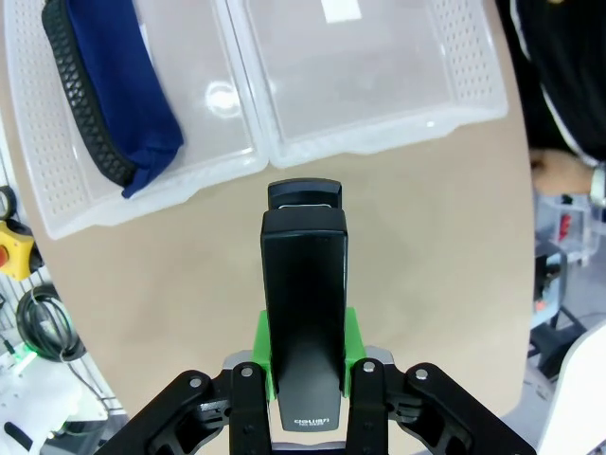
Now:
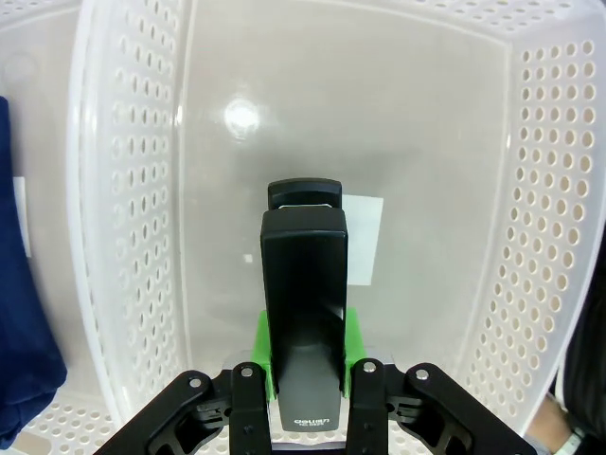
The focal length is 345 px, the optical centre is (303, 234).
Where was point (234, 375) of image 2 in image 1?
on the gripper
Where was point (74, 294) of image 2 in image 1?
[186, 77]
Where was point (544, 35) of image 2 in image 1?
out of view
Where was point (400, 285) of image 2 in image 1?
[378, 17]
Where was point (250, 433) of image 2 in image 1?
on the gripper
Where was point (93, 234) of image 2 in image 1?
out of view
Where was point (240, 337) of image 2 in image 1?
[297, 65]
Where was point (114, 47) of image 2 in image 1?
out of view
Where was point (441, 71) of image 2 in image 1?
out of view
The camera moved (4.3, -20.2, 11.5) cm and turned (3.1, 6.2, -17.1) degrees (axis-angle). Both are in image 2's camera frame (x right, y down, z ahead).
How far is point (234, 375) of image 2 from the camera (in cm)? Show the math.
Same point in image 1: it moves with the camera, so can't triangulate
Estimated depth ≈ 10.3 cm
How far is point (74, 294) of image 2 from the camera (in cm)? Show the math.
Same point in image 1: (186, 77)
Lens distortion: too large to triangulate
Estimated depth ≈ 17.5 cm
